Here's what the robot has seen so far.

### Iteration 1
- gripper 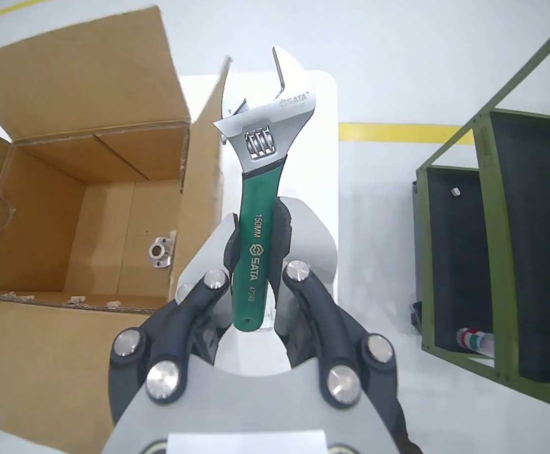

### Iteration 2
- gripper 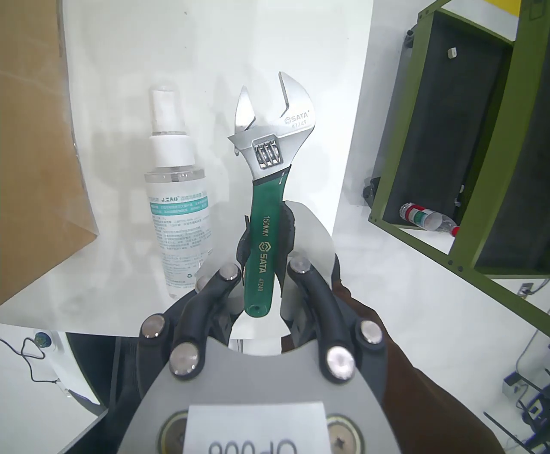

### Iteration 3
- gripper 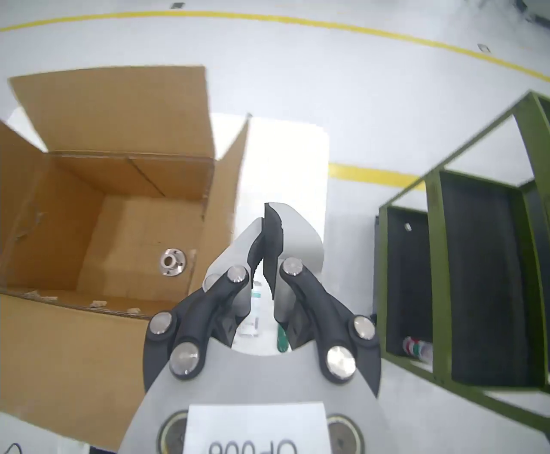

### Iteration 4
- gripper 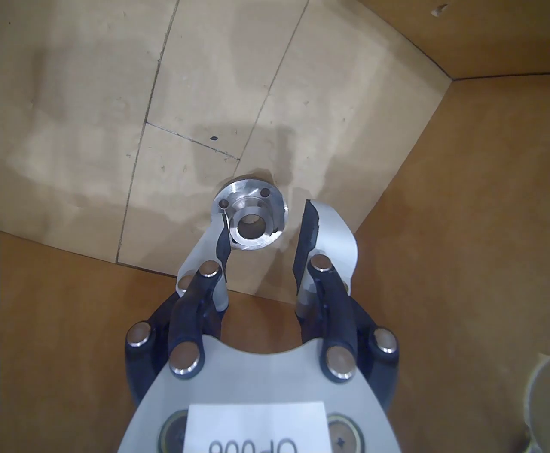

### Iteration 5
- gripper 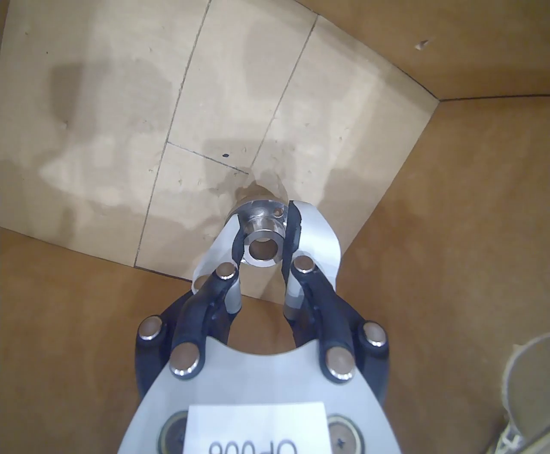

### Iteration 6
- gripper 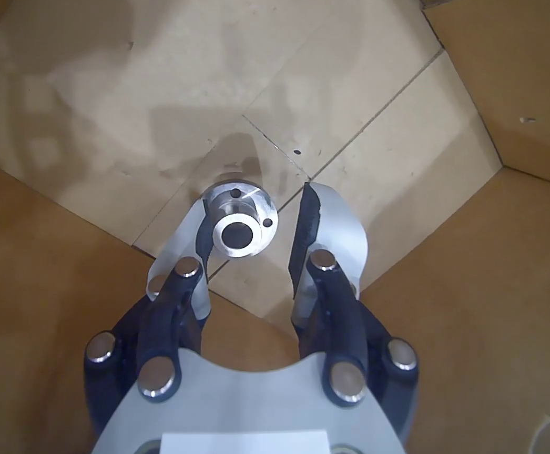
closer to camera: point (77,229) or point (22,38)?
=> Point (22,38).
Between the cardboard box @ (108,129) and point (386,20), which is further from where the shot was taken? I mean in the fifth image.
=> The cardboard box @ (108,129).
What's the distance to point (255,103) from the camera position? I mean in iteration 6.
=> About 13.8 centimeters.
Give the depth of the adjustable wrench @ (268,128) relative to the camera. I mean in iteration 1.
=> About 10.6 centimeters.
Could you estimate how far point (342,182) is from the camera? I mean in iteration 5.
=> About 17.0 centimeters.
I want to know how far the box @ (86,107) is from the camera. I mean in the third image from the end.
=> About 11.6 centimeters.
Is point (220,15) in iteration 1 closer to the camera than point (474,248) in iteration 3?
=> No.
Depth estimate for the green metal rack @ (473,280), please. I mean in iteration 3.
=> About 58.7 centimeters.
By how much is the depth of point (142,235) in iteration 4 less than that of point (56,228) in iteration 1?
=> 24.2 centimeters.
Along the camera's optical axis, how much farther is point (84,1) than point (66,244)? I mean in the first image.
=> About 105.7 centimeters.
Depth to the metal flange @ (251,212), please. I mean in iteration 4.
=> About 14.5 centimeters.
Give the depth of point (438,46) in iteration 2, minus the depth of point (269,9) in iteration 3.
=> -112.9 centimeters.
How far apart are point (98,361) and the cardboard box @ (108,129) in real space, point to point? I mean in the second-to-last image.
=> About 14.6 centimeters.
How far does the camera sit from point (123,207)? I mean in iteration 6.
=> About 15.0 centimeters.
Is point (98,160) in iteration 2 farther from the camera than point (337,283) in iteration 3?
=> No.
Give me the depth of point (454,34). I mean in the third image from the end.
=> About 9.2 centimeters.
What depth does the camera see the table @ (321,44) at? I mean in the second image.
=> About 13.7 centimeters.
